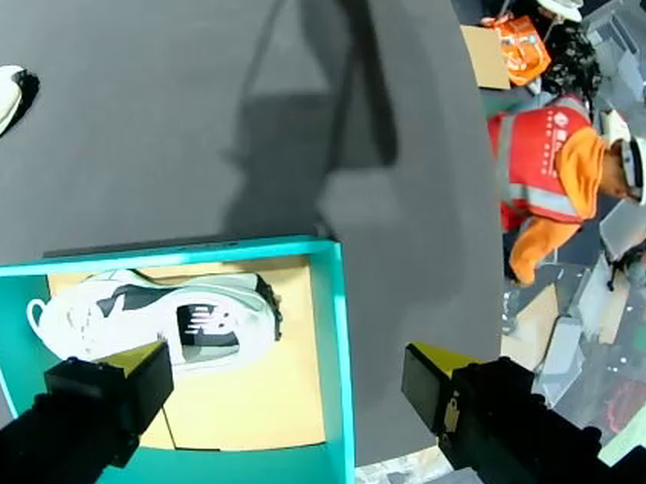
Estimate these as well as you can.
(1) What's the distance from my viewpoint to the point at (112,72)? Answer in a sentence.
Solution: It's 12.7 inches away.
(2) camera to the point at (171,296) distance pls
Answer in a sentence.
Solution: The camera is 10.3 inches from the point at (171,296).
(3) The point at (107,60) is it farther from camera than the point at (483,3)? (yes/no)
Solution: No.
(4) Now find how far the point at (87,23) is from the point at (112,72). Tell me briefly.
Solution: Best guess: 5.0 inches.
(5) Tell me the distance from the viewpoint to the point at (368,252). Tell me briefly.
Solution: About 15.4 inches.
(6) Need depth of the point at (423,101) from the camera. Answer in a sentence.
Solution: I'd say 15.6 inches.
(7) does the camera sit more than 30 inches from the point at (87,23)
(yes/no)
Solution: No.
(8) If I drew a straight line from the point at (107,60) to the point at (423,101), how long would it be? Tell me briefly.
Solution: Straight line: 17.5 inches.
